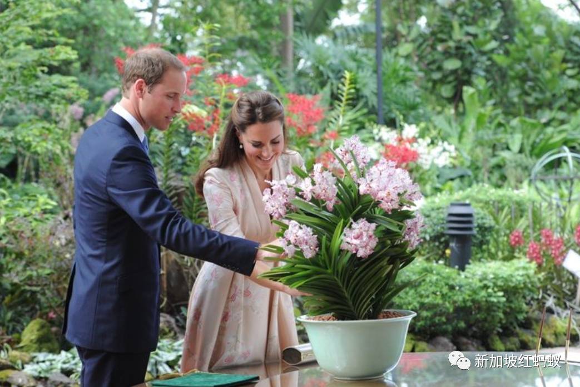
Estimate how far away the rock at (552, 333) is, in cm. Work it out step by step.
Edge pixels: (553, 315), (553, 347)
Actual size ~ 26.0 cm
Apparent size = 347 - 315 = 32 px
Focal length ~ 820 px
Distance from the camera = focal length * actual size / apparent size = 820 * 26.0 / 32 = 666.2 cm
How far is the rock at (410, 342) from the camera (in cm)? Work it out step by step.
Edge pixels: (410, 334), (407, 352)
Actual size ~ 13.7 cm
Apparent size = sqrt((410 - 407)**2 + (352 - 334)**2) = 18 px
Distance from the camera = focal length * actual size / apparent size = 820 * 13.7 / 18 = 624.1 cm
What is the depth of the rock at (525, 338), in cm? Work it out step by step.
Edge pixels: (526, 329), (526, 350)
Actual size ~ 16.9 cm
Apparent size = 350 - 329 = 21 px
Distance from the camera = focal length * actual size / apparent size = 820 * 16.9 / 21 = 659.9 cm
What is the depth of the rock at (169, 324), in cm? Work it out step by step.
Edge pixels: (164, 312), (164, 338)
Actual size ~ 18.7 cm
Apparent size = 338 - 312 = 26 px
Distance from the camera = focal length * actual size / apparent size = 820 * 18.7 / 26 = 589.8 cm
